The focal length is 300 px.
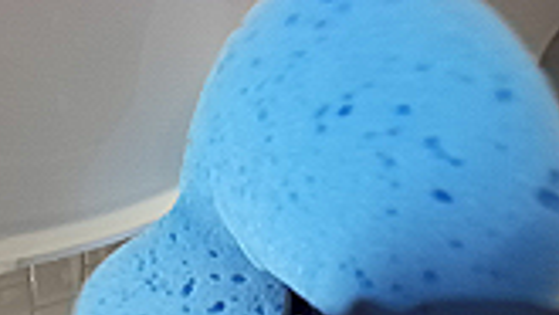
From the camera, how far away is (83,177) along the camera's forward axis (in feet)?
0.579

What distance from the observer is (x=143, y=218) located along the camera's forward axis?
0.193 m

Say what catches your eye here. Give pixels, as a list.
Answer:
- sponge (374, 154)

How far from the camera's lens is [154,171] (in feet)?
0.640

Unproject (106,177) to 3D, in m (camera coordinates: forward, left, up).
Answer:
(0.183, 0.109, -0.013)

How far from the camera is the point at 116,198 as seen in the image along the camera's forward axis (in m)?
0.190

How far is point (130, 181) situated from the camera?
190 mm

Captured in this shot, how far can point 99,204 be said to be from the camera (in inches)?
7.33

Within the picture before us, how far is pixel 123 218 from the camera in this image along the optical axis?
0.190 m

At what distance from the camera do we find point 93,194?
0.182 meters

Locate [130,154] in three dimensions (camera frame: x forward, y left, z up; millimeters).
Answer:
(184, 95, 2)
